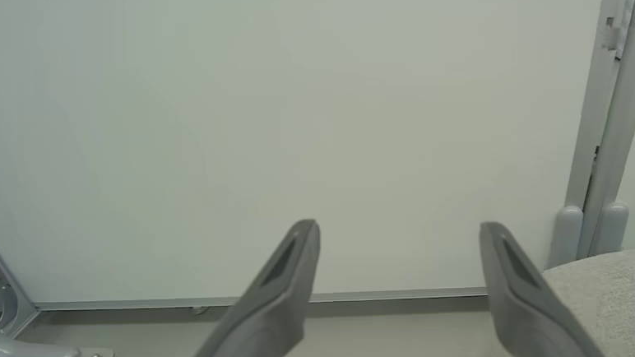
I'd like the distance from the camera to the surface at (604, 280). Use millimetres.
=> About 287 mm
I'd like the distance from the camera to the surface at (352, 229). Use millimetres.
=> About 627 mm
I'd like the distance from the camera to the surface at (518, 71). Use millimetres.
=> About 481 mm
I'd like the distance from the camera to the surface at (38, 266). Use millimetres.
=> About 758 mm
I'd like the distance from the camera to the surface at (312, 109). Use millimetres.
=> About 549 mm
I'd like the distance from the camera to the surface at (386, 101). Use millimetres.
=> About 526 mm
